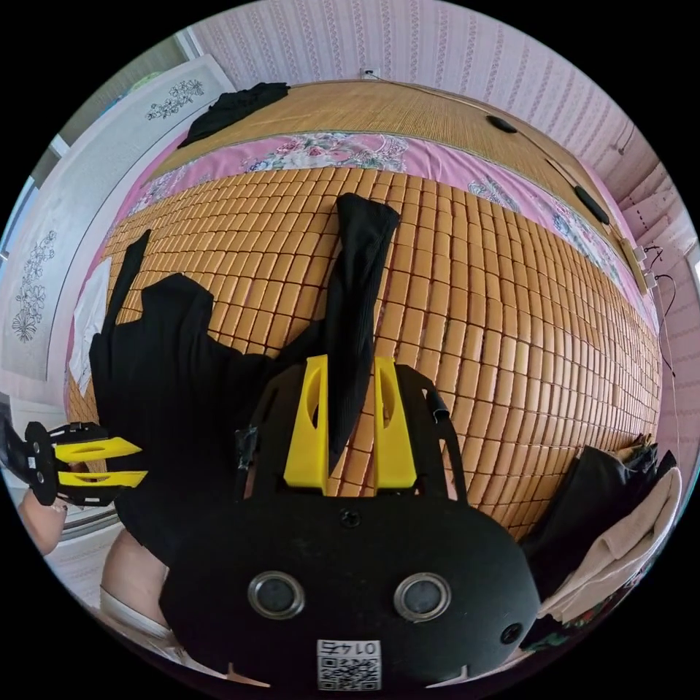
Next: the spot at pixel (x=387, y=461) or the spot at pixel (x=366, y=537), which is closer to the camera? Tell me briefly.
Should be the spot at pixel (x=366, y=537).
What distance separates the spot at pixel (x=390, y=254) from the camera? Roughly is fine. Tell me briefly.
It's about 9 inches away.
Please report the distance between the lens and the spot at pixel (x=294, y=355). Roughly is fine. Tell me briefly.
8 inches from the camera.
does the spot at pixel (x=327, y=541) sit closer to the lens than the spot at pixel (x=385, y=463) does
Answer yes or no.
Yes.
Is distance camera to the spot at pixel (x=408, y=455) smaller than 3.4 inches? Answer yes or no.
Yes.
